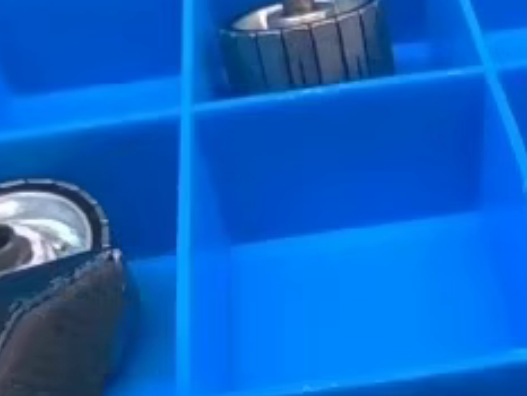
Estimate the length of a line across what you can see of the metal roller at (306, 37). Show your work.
Real size ≈ 3.4 cm
Edges: (223, 49), (386, 26)
Size in the image = √((386 − 223)² + (49 − 26)²) = 165 px
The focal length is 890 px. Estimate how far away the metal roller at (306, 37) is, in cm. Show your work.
Depth = focal length × real size ÷ size in the image = 890 × 3.4 ÷ 165 = 18.3 cm
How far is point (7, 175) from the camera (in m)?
0.154
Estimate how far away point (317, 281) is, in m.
0.161
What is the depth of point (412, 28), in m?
0.201
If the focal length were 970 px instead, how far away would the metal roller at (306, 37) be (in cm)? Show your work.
Depth = focal length × real size ÷ size in the image = 970 × 3.4 ÷ 165 = 20.0 cm
